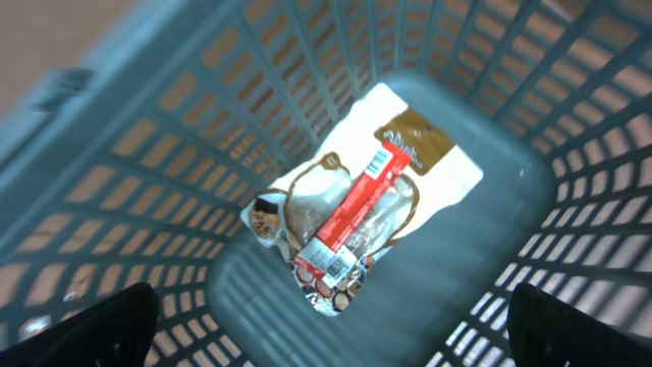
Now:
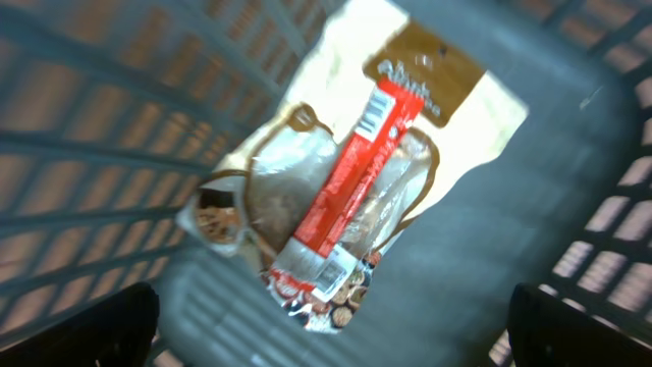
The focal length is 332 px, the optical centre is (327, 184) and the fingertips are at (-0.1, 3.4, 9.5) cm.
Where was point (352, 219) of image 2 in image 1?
[356, 229]
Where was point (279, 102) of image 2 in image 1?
[317, 149]
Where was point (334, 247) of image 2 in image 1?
[342, 246]
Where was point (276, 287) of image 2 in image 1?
[297, 273]
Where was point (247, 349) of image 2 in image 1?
[266, 325]
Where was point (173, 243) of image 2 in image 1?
[230, 234]
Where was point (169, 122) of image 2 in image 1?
[253, 147]
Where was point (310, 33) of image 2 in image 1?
[342, 108]
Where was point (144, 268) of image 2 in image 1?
[208, 247]
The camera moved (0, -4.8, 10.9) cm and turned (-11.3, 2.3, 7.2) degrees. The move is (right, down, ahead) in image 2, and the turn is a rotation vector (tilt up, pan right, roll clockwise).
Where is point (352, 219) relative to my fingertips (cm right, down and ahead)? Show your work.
Same point in image 1: (356, 229)
Lens distortion: small
Without the rotation = (356, 229) rotated by (11.3, -2.3, -7.2) degrees = (344, 160)
Shift in y = 160 - 219 = -59 px
Pixels from centre = 160 - 184 = -24 px
Depth = (focal length · move down - pixels from centre · move ahead) / shift = (332 · (-4.8) - (-24) · 10.9) / (-59) = (-1593.6 - (-261.6)) / (-59) = -1332 / (-59) = 22.6 cm
Right of the camera = (x - centre x) · depth / focal length = (352 - 327) · 22.6 / 332 = 1.7 cm
Down from the camera = (y - centre y) · depth / focal length = (219 - 184) · 22.6 / 332 = 2.4 cm
Offset = (right, down, depth) - fingertips = (1.7, 2.4, 22.6) - (-0.1, 3.4, 9.5) = (1.8, -1.0, 13.1) cm
Between the fingers? no
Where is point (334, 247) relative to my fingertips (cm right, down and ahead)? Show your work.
Same point in image 1: (342, 246)
Lens distortion: small
Without the rotation = (342, 246) rotated by (11.3, -2.3, -7.2) degrees = (332, 178)
Shift in y = 178 - 247 = -69 px
Pixels from centre = 178 - 184 = -6 px
Depth = (focal length · move down - pixels from centre · move ahead) / shift = (332 · (-4.8) - (-6) · 10.9) / (-69) = (-1593.6 - (-65.4)) / (-69) = -1528.2 / (-69) = 22.1 cm
Right of the camera = (x - centre x) · depth / focal length = (334 - 327) · 22.1 / 332 = 0.5 cm
Down from the camera = (y - centre y) · depth / focal length = (247 - 184) · 22.1 / 332 = 4.2 cm
Offset = (right, down, depth) - fingertips = (0.5, 4.2, 22.1) - (-0.1, 3.4, 9.5) = (0.6, 0.8, 12.6) cm
Between the fingers? no
